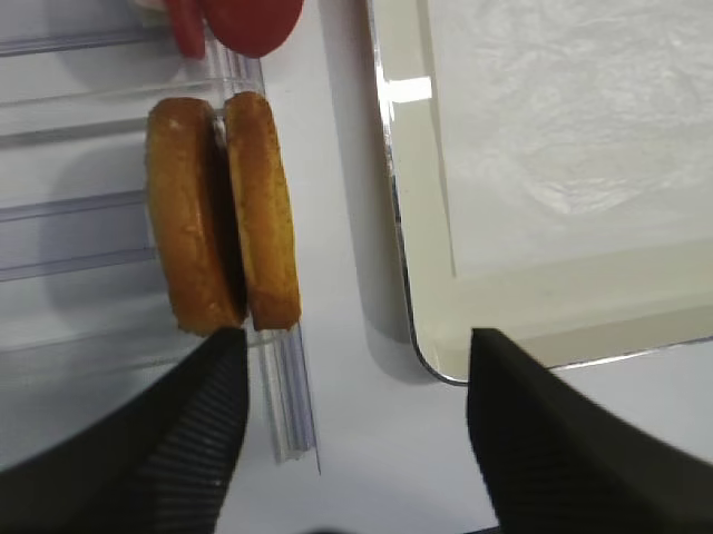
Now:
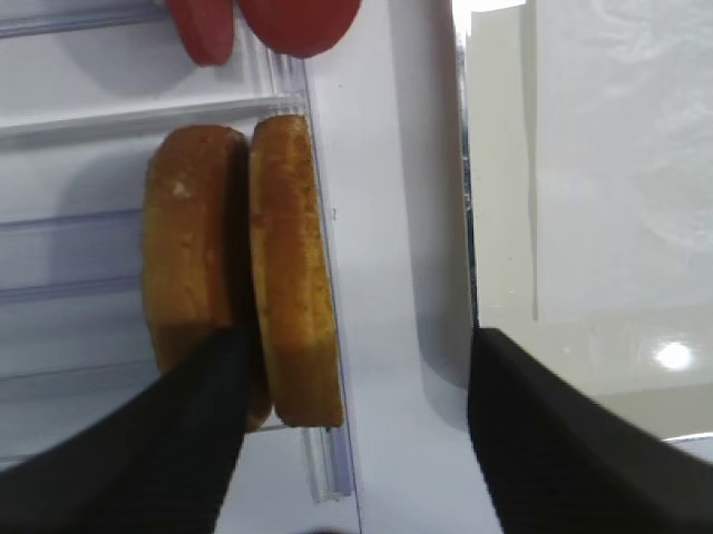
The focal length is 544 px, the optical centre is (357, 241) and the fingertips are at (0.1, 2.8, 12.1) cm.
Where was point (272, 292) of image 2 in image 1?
[245, 189]
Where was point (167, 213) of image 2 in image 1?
[166, 138]
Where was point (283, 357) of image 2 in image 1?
[255, 238]
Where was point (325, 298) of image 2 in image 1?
[284, 192]
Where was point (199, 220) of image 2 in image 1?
[190, 144]
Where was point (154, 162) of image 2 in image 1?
[153, 112]
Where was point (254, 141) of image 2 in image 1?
[226, 106]
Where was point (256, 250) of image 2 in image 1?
[233, 161]
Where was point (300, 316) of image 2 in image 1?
[267, 204]
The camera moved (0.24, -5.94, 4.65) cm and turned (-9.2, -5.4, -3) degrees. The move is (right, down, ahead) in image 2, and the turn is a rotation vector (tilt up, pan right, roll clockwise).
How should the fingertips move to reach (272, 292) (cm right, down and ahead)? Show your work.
Same point in image 1: (245, 189)
Lens distortion: small
With the camera's turn undone = (245, 189) rotated by (9.2, 5.4, 3) degrees = (300, 96)
Disparity in y = 96 − 292 = -196 px
Pixels from centre = 96 − 241 = -145 px
Depth = (focal length × move down − pixels from centre × move ahead) / disparity = (544 × (-5.94) − (-145) × 4.65) / (-196) = (-3231.36 − (-674.25)) / (-196) = -2557.11 / (-196) = 13.0 cm
Right of the camera = (x − centre x) × depth / focal length = (272 − 357) × 13.0 / 544 = -2.0 cm
Down from the camera = (y − centre y) × depth / focal length = (292 − 241) × 13.0 / 544 = 1.2 cm
From the fingertips = (right, down, depth) − fingertips = (-2.0, 1.2, 13.0) − (0.1, 2.8, 12.1) = (-2.1, -1.6, 0.9) cm
Between the fingers? no
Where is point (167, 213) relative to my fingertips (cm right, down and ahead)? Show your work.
Same point in image 1: (166, 138)
Lens distortion: small
With the camera's turn undone = (166, 138) rotated by (9.2, 5.4, 3) degrees = (223, 39)
Disparity in y = 39 − 213 = -174 px
Pixels from centre = 39 − 241 = -202 px
Depth = (focal length × move down − pixels from centre × move ahead) / disparity = (544 × (-5.94) − (-202) × 4.65) / (-174) = (-3231.36 − (-939.3)) / (-174) = -2292.06 / (-174) = 13.2 cm
Right of the camera = (x − centre x) × depth / focal length = (167 − 357) × 13.2 / 544 = -4.6 cm
Down from the camera = (y − centre y) × depth / focal length = (213 − 241) × 13.2 / 544 = -0.7 cm
From the fingertips = (right, down, depth) − fingertips = (-4.6, -0.7, 13.2) − (0.1, 2.8, 12.1) = (-4.7, -3.5, 1.1) cm
Between the fingers? no
